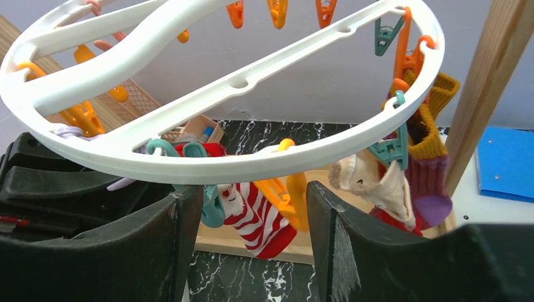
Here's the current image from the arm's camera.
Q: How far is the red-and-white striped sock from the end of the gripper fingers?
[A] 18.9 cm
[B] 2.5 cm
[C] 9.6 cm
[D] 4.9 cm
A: A
